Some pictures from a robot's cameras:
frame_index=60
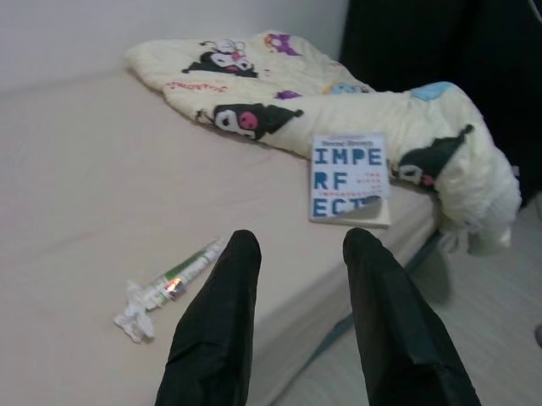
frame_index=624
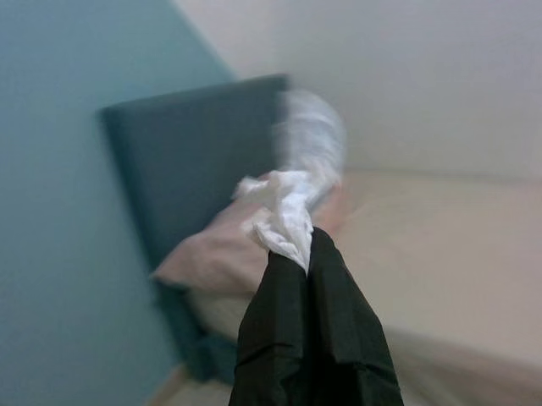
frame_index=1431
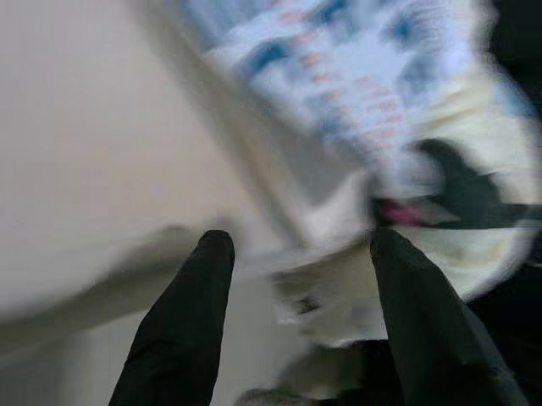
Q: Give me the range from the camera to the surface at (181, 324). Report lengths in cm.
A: 6.7
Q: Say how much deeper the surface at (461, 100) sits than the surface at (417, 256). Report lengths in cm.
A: 16.9
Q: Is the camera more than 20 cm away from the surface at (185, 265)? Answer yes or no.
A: no
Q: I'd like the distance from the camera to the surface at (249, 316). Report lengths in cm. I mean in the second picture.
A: 7.5
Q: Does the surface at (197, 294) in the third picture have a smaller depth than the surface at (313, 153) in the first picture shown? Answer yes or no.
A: yes
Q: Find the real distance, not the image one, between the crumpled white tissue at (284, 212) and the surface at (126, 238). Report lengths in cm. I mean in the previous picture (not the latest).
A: 91.3
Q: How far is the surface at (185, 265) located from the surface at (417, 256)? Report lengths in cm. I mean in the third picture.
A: 5.7
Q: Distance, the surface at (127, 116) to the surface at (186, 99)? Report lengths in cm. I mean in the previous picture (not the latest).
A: 17.8
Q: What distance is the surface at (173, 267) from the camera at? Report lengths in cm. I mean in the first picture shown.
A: 53.0
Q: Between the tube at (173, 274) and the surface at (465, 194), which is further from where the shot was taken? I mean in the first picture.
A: surface at (465, 194)
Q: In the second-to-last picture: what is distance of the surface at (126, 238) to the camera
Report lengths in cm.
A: 91.4
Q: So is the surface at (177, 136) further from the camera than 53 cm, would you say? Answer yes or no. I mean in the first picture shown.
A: yes
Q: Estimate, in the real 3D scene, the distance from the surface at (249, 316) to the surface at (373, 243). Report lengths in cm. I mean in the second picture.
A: 93.0
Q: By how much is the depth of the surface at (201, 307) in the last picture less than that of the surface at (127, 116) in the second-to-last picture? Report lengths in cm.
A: 74.0
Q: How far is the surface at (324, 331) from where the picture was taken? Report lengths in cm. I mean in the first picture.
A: 63.7
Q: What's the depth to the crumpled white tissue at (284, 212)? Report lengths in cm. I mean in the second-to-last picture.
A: 9.3
